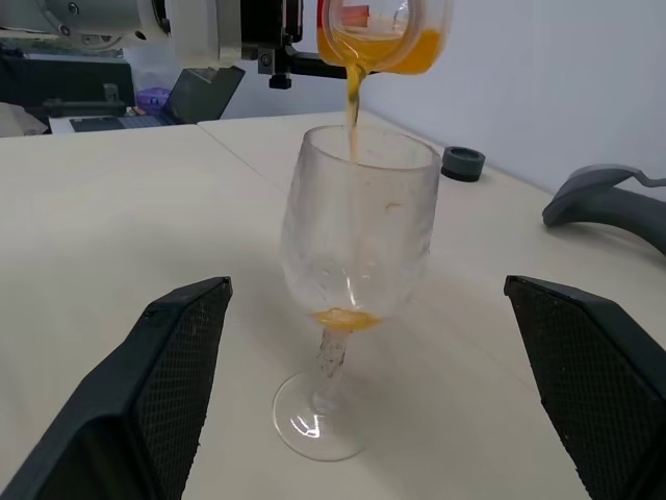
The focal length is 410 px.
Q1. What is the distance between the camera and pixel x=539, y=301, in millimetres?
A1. Maybe 88 mm.

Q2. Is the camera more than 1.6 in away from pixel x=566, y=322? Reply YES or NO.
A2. YES.

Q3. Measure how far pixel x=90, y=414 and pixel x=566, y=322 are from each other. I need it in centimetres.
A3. Close to 8.2 cm.

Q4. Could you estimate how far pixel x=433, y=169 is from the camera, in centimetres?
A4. The depth is 18.1 cm.

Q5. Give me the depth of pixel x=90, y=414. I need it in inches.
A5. I'd say 2.2 in.

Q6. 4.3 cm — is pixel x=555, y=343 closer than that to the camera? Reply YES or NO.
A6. NO.

